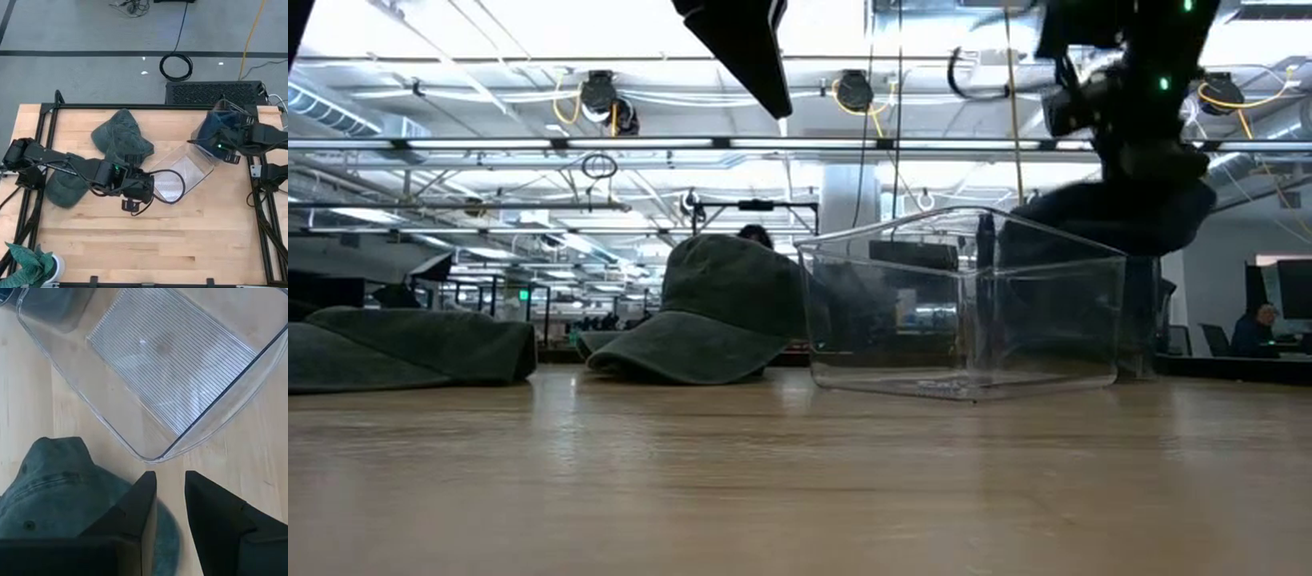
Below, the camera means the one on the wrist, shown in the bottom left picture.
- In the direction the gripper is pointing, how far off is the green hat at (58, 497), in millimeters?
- Approximately 105 millimeters.
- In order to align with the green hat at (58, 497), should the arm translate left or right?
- Left.
